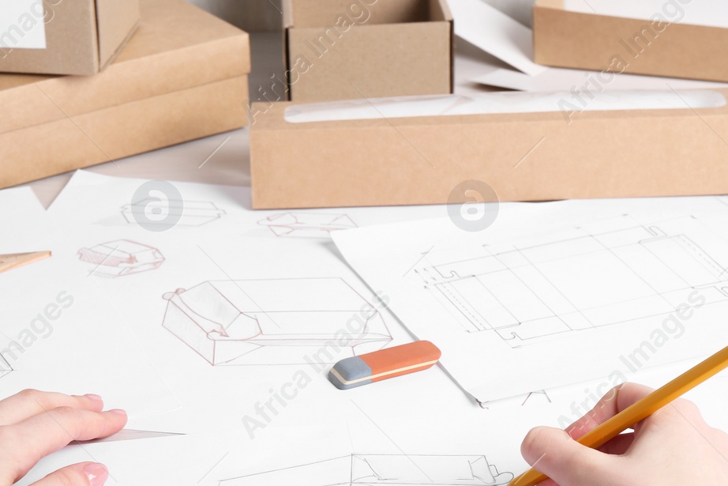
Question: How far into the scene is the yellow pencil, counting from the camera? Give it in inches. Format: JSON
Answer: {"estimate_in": 27.7}

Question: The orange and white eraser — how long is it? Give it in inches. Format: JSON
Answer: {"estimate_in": 2.5}

